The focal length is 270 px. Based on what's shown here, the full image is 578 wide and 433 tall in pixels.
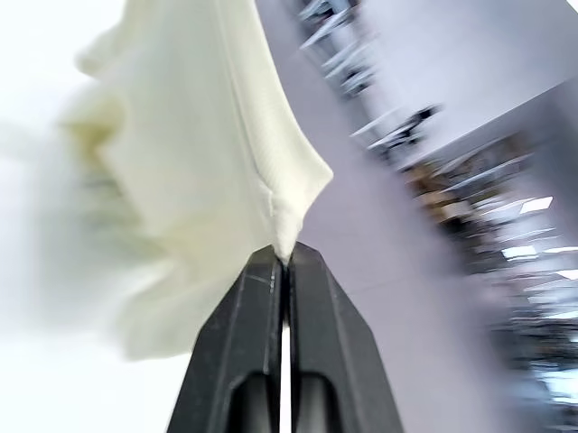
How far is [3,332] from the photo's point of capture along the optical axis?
0.599 ft

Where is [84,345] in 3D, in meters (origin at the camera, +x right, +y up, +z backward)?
(-0.158, -0.089, -0.212)

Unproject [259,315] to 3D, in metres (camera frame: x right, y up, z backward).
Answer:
(-0.007, -0.019, -0.062)

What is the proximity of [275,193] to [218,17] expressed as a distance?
0.206ft

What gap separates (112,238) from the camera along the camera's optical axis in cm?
25.0

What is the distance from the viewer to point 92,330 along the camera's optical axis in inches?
8.60

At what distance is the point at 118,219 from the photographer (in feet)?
0.85

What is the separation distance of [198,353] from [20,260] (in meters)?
0.23

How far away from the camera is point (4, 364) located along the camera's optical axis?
0.18m

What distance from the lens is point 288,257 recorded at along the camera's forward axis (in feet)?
0.26

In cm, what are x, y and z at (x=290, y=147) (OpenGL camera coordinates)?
(0.1, 3.0, -9.8)

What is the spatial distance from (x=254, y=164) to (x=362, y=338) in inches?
2.51

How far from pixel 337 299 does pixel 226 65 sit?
0.09 meters

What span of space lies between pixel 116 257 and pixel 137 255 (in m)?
0.02

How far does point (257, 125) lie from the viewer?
0.302 feet

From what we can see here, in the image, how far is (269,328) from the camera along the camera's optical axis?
0.06 metres

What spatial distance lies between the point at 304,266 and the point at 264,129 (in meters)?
0.05

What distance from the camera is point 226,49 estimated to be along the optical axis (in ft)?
0.30

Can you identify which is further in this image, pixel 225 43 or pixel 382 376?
pixel 225 43
